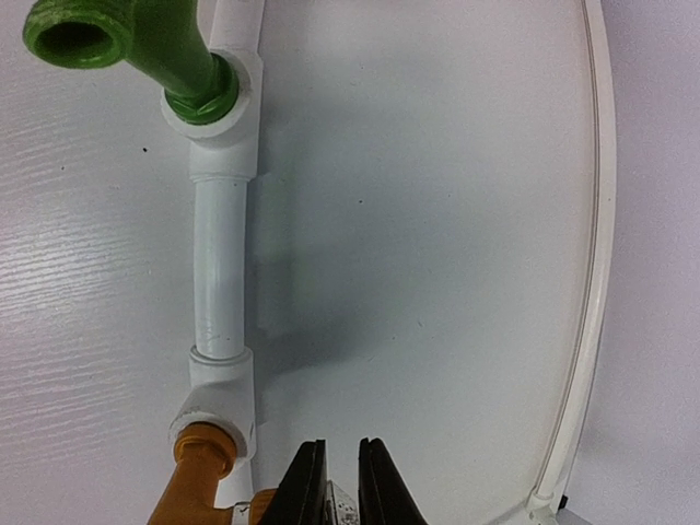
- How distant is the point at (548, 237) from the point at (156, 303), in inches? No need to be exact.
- 13 in
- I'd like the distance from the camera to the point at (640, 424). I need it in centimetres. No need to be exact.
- 41 cm
